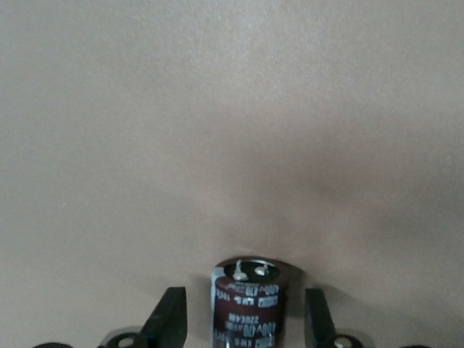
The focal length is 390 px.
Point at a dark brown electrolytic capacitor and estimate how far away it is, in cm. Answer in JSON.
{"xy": [249, 328], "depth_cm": 13.8}
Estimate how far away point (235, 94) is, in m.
0.154
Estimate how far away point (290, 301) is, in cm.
16.4
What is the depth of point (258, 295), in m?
0.137
